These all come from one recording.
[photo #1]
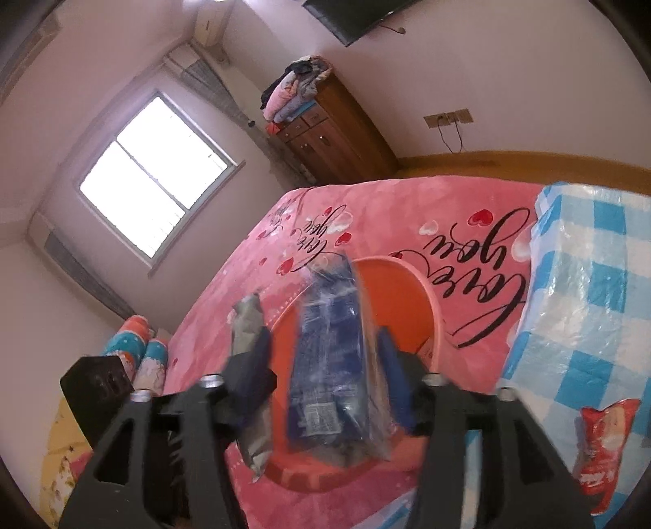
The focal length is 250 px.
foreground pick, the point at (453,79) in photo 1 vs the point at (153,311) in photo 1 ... the point at (453,79) in photo 1
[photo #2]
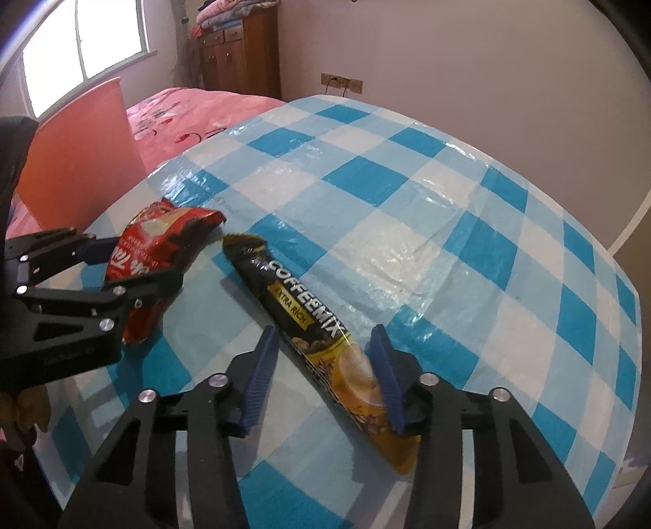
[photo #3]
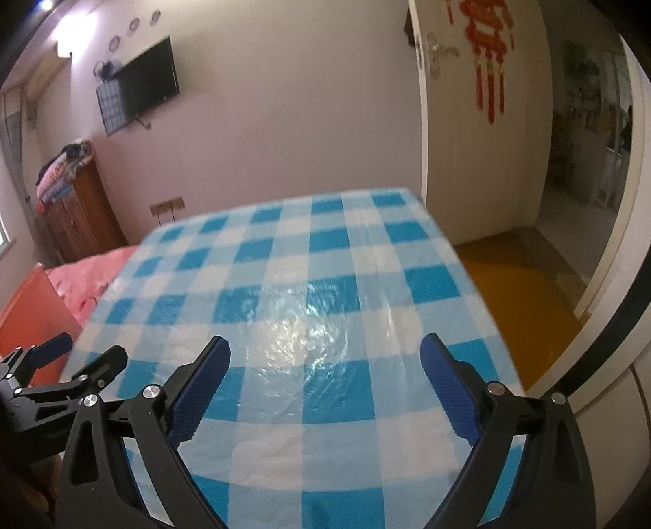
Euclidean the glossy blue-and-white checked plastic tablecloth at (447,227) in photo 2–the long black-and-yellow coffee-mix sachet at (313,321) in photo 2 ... 0.13m
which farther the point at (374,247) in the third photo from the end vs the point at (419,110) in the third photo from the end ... the point at (419,110) in the third photo from the end
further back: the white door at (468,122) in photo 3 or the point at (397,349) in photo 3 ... the white door at (468,122) in photo 3
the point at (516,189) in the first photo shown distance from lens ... 0.42m
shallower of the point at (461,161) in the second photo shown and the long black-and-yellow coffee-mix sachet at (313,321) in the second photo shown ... the long black-and-yellow coffee-mix sachet at (313,321) in the second photo shown
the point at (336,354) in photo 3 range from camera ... 0.21m
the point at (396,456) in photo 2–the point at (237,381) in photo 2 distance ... 0.07m
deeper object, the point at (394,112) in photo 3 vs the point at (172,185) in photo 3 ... the point at (172,185) in photo 3
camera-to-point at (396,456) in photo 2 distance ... 0.08m
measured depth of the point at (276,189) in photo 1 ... 2.57m
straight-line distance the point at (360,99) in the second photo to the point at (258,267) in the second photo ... 1.58m
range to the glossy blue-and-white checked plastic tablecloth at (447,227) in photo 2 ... 0.17m
